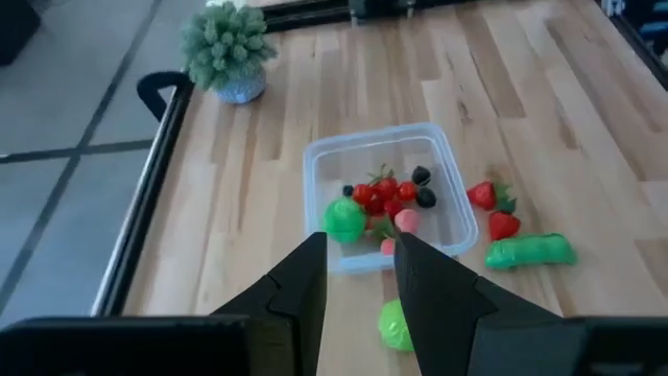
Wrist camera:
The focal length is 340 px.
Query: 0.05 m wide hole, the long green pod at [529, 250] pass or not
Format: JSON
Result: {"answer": true}
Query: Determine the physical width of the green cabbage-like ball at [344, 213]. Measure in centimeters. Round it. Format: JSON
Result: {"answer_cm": 5}
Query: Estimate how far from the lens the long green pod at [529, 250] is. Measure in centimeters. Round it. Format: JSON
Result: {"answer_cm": 35}
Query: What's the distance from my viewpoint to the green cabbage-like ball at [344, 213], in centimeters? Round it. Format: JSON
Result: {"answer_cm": 38}
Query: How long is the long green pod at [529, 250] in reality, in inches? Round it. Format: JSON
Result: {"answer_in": 3}
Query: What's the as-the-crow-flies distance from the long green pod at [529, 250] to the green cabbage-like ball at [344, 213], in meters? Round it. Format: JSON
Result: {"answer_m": 0.20}
